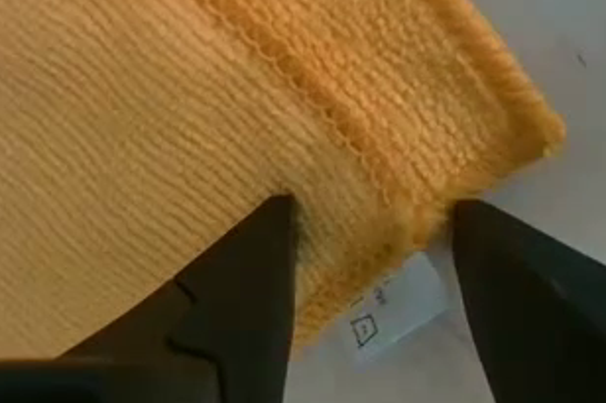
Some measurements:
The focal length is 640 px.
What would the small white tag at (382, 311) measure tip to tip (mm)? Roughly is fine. 21 mm.
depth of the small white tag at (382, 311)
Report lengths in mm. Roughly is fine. 115 mm.
